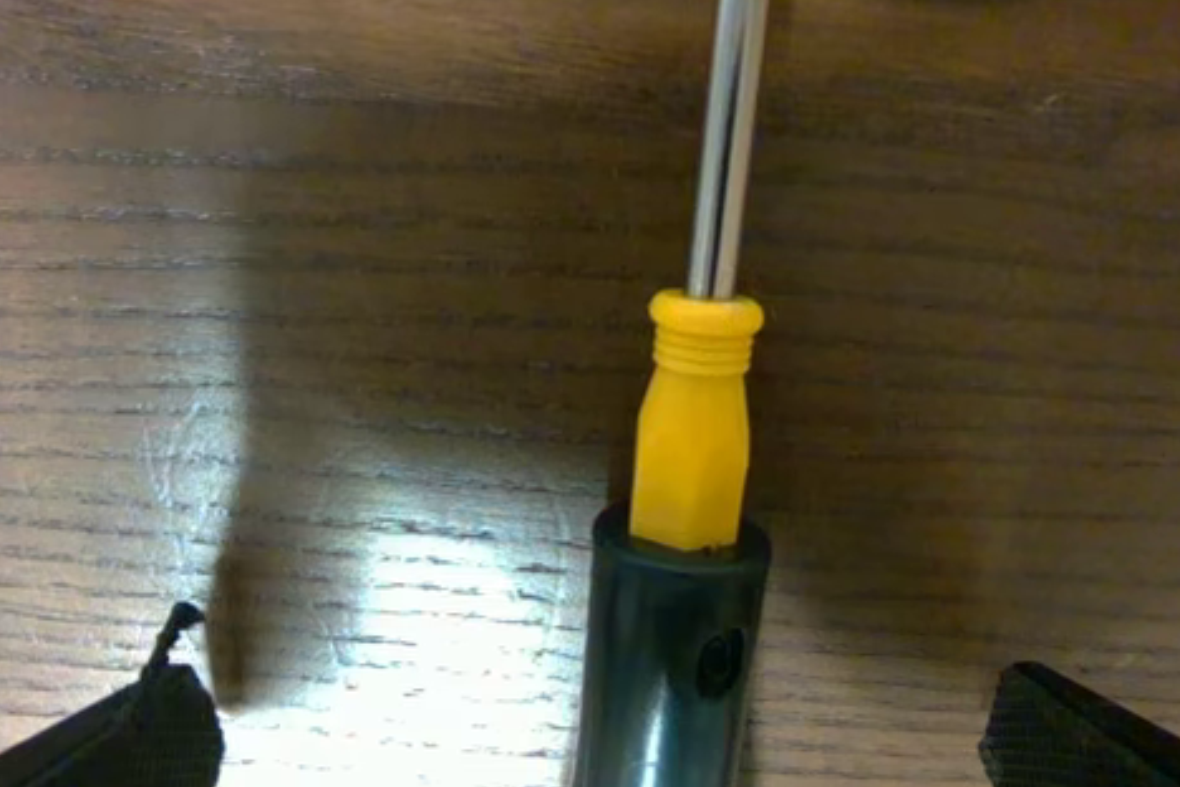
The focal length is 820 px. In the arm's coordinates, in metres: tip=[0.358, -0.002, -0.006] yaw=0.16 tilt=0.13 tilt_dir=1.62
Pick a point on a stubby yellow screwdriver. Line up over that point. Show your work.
Stubby yellow screwdriver: pixel (679, 551)
Going straight down, the gripper lands at: (593, 733)
Offset right in the picture ≈ 0.007 m
Offset up in the picture ≈ 0.027 m
Picture right, in the arm's axes = (cos(yaw), sin(yaw)) = (cos(0.16), sin(0.16)) = (0.987, 0.159)
Picture up, in the arm's axes = (-sin(yaw), cos(yaw)) = (-0.159, 0.987)
Move = offset right × picture right + offset up × picture up = 0.007 × (0.987, 0.159) + 0.027 × (-0.159, 0.987) = (0.003, 0.028) m
New position = tip + move = (0.358, -0.002) + (0.003, 0.028) = (0.361, 0.026) m
Distance to move = √(0.003² + 0.028²) = 0.028 m
Lined up to begin with (within 0.02 m)? 0.028 ≥ 0.02, so no
